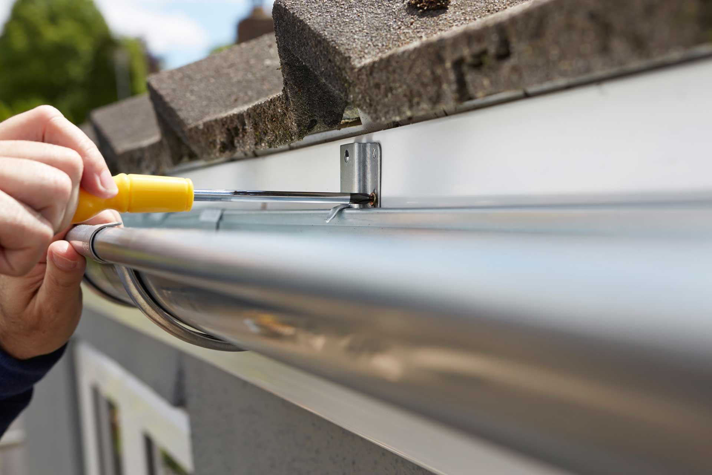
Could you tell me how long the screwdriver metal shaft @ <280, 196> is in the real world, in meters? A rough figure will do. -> About 0.11 m
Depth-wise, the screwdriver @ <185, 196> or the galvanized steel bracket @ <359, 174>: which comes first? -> The screwdriver
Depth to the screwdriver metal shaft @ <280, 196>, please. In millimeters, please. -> About 477 mm
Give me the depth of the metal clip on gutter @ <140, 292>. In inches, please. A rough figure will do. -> About 19 in
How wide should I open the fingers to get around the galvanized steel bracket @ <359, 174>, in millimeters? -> About 26 mm
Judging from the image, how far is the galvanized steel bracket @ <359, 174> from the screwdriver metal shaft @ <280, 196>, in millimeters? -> About 56 mm
